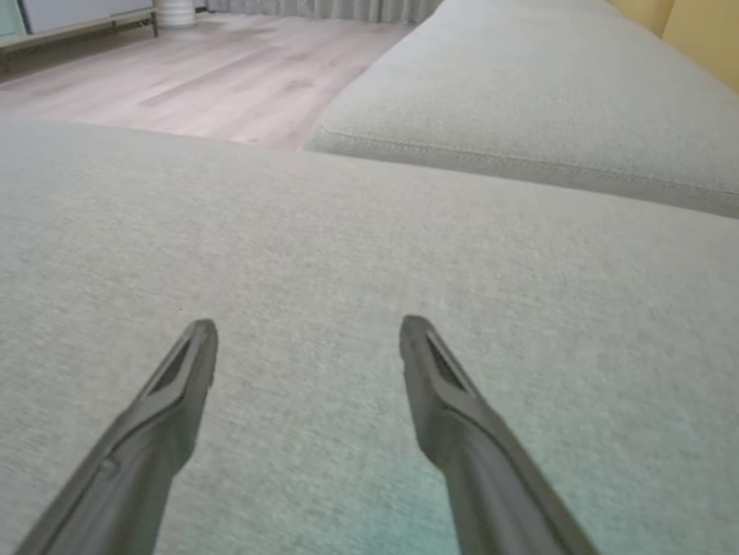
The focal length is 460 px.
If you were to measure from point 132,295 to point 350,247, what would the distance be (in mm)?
102

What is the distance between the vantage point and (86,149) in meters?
0.311

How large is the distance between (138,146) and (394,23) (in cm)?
347.8

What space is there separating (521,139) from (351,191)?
0.280 metres

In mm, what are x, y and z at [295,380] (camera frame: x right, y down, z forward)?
(-25, 35, 152)

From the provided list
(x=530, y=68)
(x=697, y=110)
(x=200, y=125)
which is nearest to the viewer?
(x=697, y=110)

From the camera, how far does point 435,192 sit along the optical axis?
0.958 ft

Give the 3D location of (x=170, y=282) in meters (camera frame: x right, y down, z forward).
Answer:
(-0.086, 0.002, 0.186)

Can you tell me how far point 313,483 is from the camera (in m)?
0.125

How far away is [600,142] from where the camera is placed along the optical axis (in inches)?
19.02

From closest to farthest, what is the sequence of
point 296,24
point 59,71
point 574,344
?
point 574,344
point 59,71
point 296,24

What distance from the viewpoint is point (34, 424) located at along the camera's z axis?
128 millimetres

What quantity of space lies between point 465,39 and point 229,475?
2.825 ft

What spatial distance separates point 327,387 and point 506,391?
6.0 centimetres

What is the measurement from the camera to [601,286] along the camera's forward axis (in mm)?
215

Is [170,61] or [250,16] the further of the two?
[250,16]

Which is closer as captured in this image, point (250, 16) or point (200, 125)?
point (200, 125)

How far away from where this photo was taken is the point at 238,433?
0.134m

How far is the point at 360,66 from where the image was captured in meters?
2.249

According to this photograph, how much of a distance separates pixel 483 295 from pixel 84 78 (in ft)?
7.676

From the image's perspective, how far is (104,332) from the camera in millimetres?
160

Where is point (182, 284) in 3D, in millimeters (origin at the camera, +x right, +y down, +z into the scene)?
(-80, 3, 186)

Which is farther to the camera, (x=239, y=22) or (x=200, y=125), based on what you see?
(x=239, y=22)
